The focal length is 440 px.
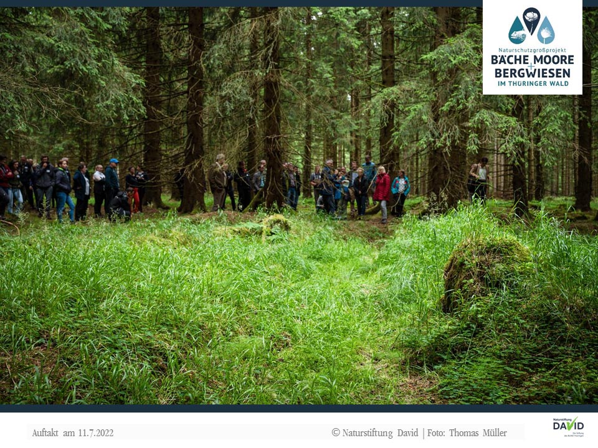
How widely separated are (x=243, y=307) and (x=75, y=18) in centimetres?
782

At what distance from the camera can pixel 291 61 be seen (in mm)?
13086

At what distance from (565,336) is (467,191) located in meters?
10.5

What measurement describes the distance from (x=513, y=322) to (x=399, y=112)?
966 cm

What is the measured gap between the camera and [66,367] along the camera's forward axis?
381 centimetres

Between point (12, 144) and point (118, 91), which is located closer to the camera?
point (118, 91)

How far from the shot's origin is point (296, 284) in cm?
655

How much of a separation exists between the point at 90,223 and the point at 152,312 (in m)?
4.77

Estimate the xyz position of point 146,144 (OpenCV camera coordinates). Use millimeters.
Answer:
(-5267, -2747, 15047)

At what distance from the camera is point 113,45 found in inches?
480

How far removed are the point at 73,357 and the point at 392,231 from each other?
958cm

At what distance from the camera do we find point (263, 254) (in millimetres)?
7621

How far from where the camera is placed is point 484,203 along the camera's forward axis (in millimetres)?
9195

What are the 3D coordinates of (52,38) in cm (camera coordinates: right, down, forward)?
(-509, -384, 899)

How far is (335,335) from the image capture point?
5004 mm

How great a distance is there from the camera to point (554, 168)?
1064 inches

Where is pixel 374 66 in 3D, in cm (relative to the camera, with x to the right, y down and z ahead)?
(367, -769, 2128)

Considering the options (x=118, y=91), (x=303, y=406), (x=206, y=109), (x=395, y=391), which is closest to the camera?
(x=303, y=406)

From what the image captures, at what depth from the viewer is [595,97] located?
16266mm

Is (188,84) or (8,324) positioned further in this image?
(188,84)

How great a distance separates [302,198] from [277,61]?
1082 centimetres

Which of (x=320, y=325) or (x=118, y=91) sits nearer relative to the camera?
(x=320, y=325)

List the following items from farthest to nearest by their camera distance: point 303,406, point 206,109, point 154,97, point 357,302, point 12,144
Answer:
point 12,144 > point 154,97 > point 206,109 > point 357,302 > point 303,406
